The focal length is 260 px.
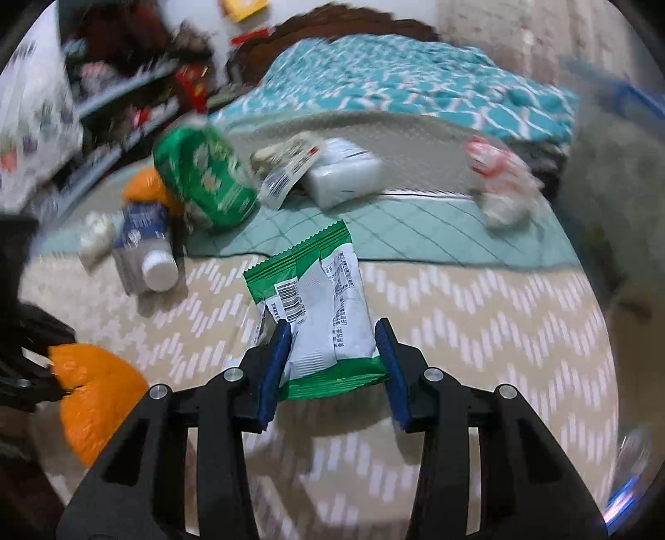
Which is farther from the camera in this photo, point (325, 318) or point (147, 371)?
point (147, 371)

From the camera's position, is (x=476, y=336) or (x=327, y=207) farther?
(x=327, y=207)

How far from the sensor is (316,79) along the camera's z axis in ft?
2.982

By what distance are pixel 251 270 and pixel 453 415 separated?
119mm

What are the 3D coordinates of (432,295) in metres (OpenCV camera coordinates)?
(0.059, 0.017, 0.142)

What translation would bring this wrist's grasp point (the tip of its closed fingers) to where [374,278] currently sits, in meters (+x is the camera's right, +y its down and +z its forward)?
(0.025, -0.029, 0.027)

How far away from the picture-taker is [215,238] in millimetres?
207

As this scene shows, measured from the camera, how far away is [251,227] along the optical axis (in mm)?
209

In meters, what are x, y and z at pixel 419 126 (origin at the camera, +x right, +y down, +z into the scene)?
(0.127, -0.204, 0.317)

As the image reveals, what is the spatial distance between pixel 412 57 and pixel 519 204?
1.774m

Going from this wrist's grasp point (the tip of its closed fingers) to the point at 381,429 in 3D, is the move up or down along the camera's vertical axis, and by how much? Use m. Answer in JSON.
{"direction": "down", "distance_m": 0.037}

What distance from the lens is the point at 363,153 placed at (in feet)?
0.686

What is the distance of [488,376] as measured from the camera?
0.104 meters

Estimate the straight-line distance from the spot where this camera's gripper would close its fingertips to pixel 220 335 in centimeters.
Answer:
7.0

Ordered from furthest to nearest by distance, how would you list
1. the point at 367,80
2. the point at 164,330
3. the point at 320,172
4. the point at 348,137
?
the point at 367,80 > the point at 348,137 > the point at 320,172 > the point at 164,330

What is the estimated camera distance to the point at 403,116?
329 millimetres

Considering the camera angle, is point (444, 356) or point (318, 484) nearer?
point (318, 484)

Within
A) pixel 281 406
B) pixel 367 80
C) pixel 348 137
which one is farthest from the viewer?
pixel 367 80

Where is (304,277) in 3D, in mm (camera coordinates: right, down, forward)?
(-13, 5, 126)

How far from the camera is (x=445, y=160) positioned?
25.1 centimetres

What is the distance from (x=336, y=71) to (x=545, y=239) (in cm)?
130.9

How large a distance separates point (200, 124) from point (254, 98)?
2.675ft

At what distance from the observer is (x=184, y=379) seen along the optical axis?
123 millimetres

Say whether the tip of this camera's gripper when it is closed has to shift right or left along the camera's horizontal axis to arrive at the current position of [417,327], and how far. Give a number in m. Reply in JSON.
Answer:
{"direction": "right", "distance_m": 0.045}

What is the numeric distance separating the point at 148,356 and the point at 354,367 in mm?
145

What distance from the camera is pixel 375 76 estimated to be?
0.756 m

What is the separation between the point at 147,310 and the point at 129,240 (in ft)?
0.191
